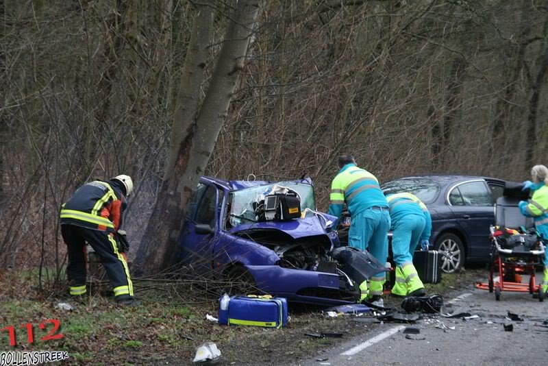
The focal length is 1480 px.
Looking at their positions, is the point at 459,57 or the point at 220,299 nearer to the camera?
the point at 220,299

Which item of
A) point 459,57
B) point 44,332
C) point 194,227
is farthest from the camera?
point 459,57

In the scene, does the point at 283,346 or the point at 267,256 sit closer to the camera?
the point at 283,346

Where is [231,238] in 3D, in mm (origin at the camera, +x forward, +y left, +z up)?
(19259, 558, -727)

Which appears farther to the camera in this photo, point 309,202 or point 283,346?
point 309,202

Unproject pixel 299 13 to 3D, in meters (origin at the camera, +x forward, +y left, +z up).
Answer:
(29.91, -0.52, 3.43)

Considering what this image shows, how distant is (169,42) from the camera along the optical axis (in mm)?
29357

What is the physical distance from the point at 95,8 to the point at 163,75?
2331mm

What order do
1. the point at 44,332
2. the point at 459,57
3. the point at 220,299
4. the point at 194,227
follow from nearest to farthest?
the point at 44,332 < the point at 220,299 < the point at 194,227 < the point at 459,57

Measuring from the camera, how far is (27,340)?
13.7 meters

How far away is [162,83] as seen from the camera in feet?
94.4

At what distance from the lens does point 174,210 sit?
2045 centimetres

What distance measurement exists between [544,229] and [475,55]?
22.8 m

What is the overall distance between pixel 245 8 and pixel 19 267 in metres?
4.92

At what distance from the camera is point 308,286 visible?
59.1 ft

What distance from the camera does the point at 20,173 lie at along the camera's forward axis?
23862 mm

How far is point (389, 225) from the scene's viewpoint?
2086 cm

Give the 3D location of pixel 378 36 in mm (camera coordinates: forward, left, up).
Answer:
(34984, -2472, 3460)

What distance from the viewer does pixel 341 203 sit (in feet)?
68.4

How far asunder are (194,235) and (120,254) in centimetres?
251

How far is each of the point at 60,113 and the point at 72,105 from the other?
2.47 ft

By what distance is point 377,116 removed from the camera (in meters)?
34.0

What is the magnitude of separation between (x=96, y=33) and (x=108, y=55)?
5.69 feet
